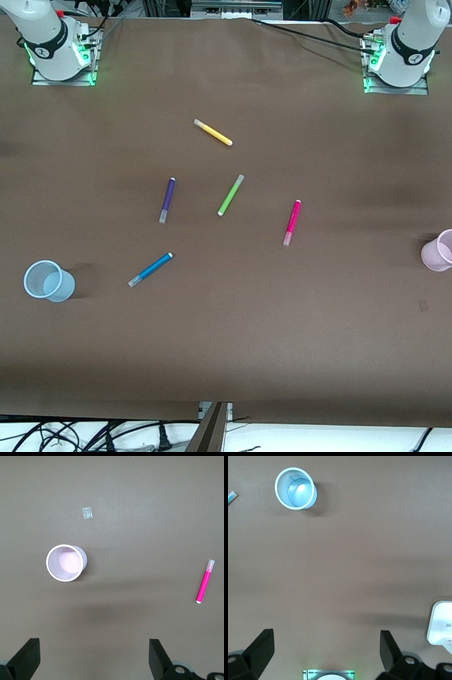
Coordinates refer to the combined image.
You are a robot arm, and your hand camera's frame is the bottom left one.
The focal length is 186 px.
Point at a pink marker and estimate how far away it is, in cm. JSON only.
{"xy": [205, 581], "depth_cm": 53.5}
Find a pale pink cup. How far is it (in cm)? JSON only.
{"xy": [66, 563], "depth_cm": 53.2}
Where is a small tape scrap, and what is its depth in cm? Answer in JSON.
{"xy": [87, 513], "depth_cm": 51.2}
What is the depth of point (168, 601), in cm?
55.6
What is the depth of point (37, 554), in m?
0.537
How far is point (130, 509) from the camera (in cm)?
50.8
